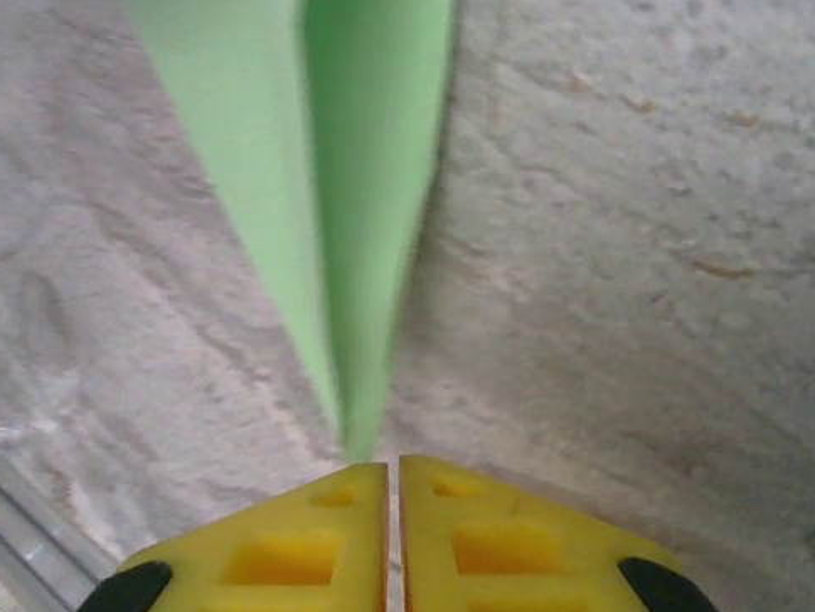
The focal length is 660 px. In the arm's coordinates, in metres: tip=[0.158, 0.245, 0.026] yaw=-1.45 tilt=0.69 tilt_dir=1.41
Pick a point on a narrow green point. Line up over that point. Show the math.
Narrow green point: at (352, 90)
Going straight down, the gripper lands at: (452, 444)
Gap right in the picture ~ -0.008 m
Gap up in the picture ~ 0.055 m
Picture right, in the arm's axes = (cos(yaw), sin(yaw)) = (cos(-1.45), sin(-1.45)) = (0.121, -0.993)
Picture up, in the arm's axes = (-sin(yaw), cos(yaw)) = (0.993, 0.121)
Move = gap right * picture right + gap up * picture up = -0.008 * (0.121, -0.993) + 0.055 * (0.993, 0.121) = (0.054, 0.015) m
Goal = tip + move = (0.158, 0.245) + (0.054, 0.015) = (0.212, 0.260) m
Length of the move = sqrt(0.054**2 + 0.015**2) = 0.056 m
Lined up to begin with (within 0.02 m)? 0.056 >= 0.02, so no
